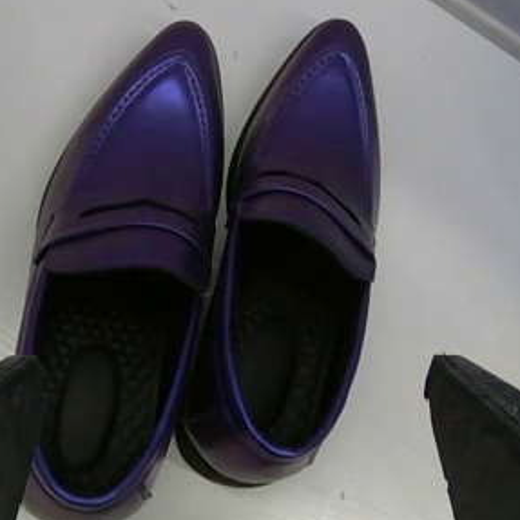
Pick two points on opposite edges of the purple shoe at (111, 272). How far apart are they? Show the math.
Real span ≈ 8.8 cm
Endpoints: (35, 261), (207, 287)
Span in pixels = √((207 - 35)² + (287 - 261)²) = 174 px
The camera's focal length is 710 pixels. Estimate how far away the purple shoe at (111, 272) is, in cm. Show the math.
Distance from the camera = focal length · real span / span in pixels = 710 · 8.8 / 174 = 35.9 cm
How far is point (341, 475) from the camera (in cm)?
43.0
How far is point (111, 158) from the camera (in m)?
0.386
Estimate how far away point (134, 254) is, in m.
0.340
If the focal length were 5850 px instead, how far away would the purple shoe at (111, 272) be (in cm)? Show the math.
Distance from the camera = focal length · real span / span in pixels = 5850 · 8.8 / 174 = 295.9 cm
